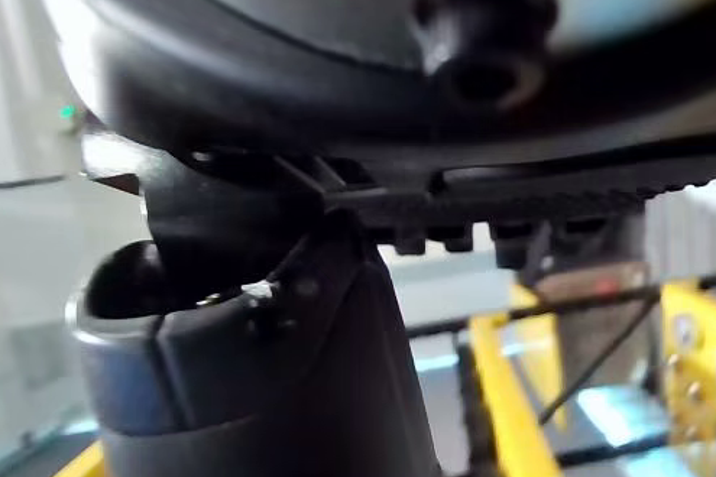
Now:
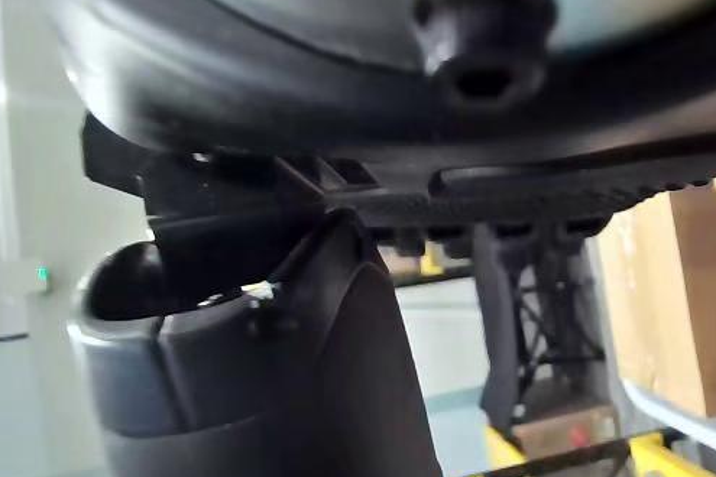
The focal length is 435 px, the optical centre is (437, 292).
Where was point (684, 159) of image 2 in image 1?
on the gripper
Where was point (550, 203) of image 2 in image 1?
on the gripper
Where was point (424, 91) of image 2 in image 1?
on the gripper
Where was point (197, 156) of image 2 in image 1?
on the gripper
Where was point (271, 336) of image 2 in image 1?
on the gripper
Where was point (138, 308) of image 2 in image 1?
on the gripper
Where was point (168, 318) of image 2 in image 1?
on the gripper
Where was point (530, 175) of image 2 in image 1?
on the gripper
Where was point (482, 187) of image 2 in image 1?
on the gripper
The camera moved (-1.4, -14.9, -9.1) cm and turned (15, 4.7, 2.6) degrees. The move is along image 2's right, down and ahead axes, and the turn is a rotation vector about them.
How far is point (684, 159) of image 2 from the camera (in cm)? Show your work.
Same point in image 1: it moves with the camera, so can't triangulate
Estimated depth ≈ 7.0 cm
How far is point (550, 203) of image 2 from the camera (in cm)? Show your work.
Same point in image 1: it moves with the camera, so can't triangulate
Estimated depth ≈ 8.2 cm
